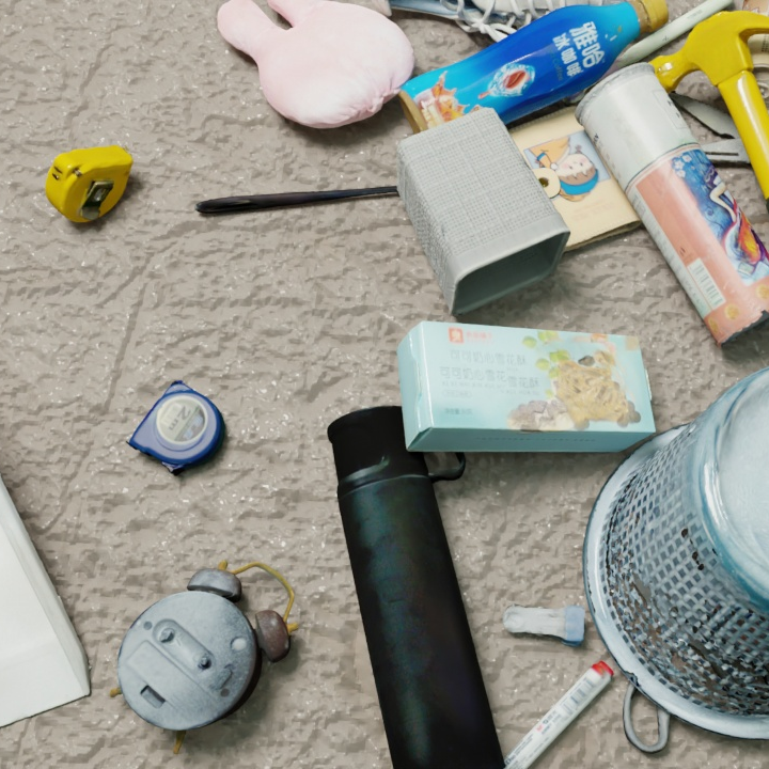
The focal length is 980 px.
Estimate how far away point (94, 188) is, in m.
0.70
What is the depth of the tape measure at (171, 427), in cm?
68.1
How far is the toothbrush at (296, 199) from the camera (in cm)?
75.7
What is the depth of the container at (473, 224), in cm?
71.8
